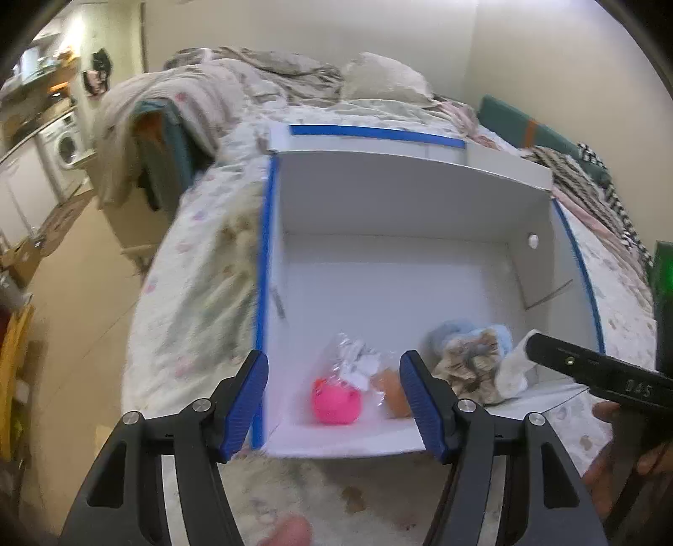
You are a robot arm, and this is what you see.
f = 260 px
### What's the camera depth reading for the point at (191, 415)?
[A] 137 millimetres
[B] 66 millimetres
[B]

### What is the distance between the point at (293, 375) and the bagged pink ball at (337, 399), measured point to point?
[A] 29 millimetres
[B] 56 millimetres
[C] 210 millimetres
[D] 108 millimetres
[B]

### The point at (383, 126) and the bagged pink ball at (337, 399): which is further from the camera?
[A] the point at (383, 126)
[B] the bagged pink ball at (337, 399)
[A]

